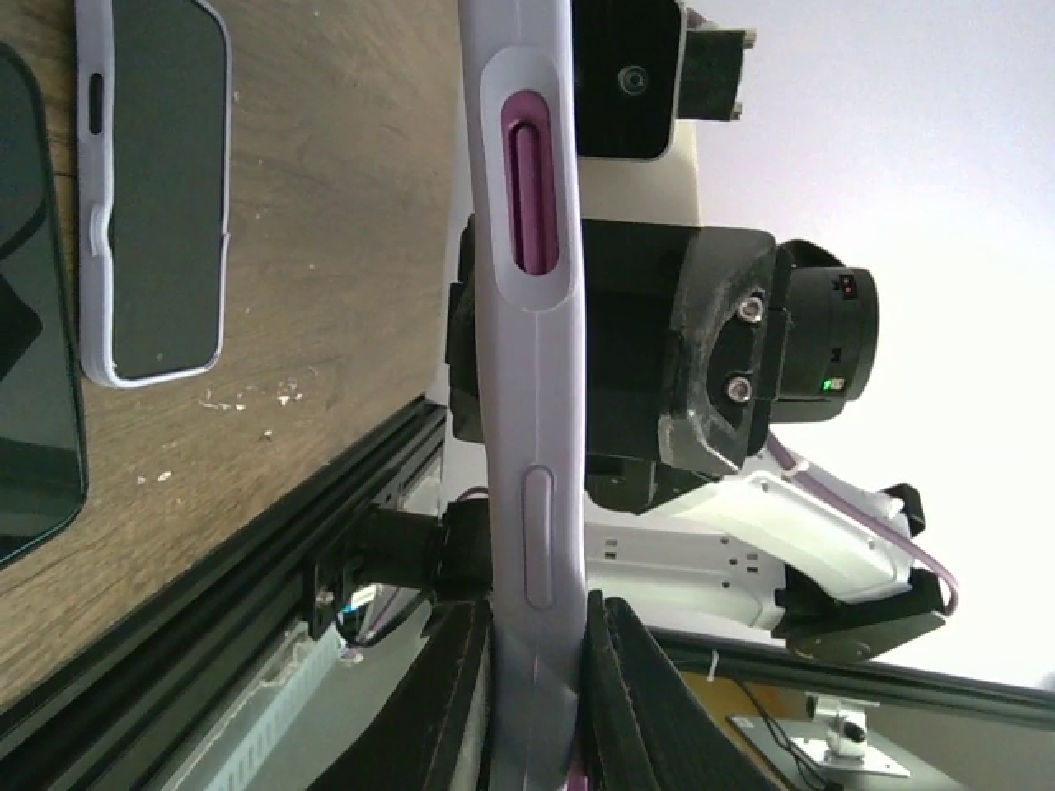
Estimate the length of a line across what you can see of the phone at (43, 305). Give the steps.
Actual size ≈ 13.6 cm
Edges: (43, 111), (43, 539)
Size in the image = 539 - 111 = 428 px
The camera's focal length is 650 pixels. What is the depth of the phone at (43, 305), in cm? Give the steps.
Depth = focal length × actual size / size in the image = 650 × 13.6 / 428 = 20.7 cm
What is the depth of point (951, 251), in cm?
73.4
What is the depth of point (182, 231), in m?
0.261
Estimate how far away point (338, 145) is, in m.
0.426
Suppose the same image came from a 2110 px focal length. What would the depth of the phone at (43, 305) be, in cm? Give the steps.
Depth = focal length × actual size / size in the image = 2110 × 13.6 / 428 = 67.0 cm
